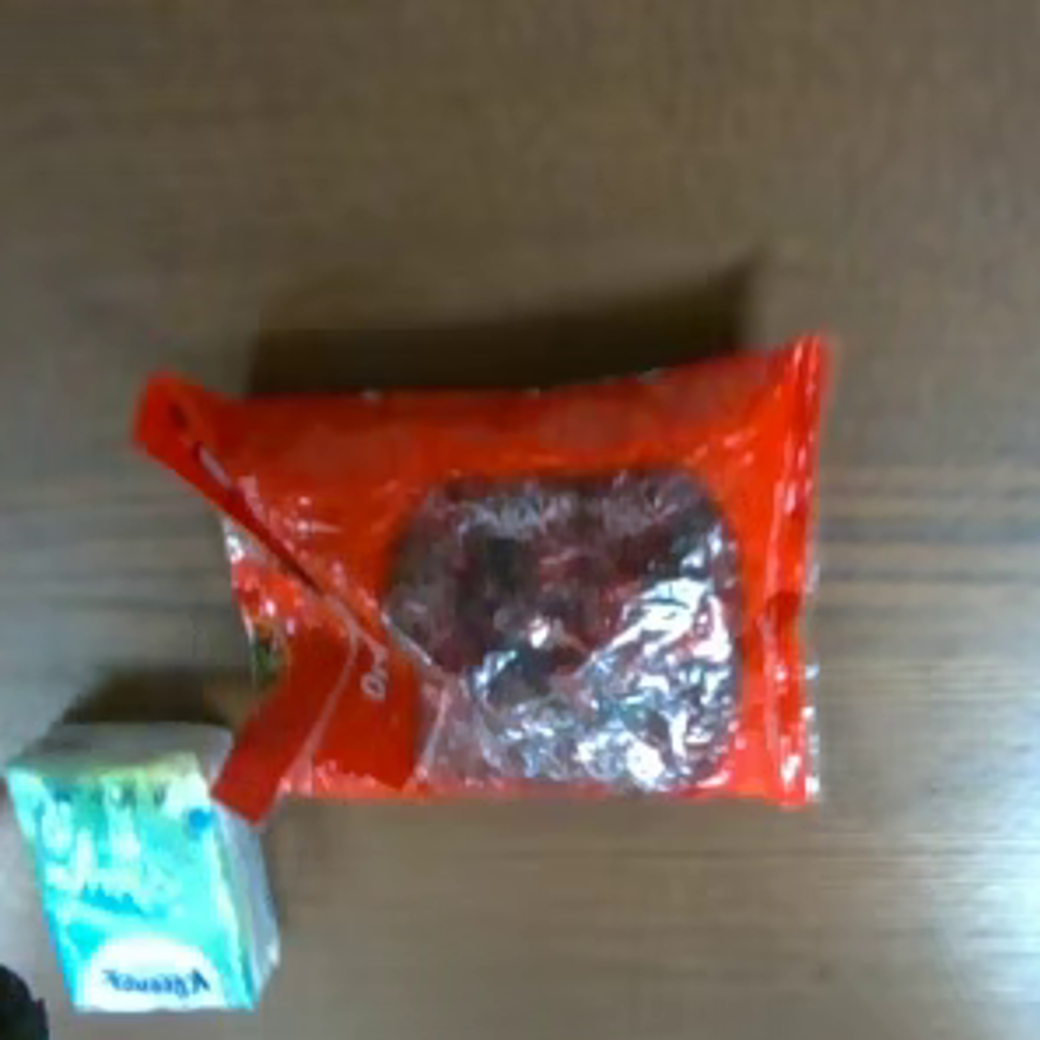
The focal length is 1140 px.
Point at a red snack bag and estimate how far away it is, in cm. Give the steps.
Location: (520, 555)
Edges: (236, 587), (810, 572)
Apparent size = √((810 - 236)² + (587 - 572)²) = 574 px
Actual size ≈ 12.6 cm
Depth = focal length · actual size / apparent size = 1140 · 12.6 / 574 = 25.0 cm
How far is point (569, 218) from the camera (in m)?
0.238
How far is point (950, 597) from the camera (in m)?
0.265
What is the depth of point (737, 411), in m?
0.225
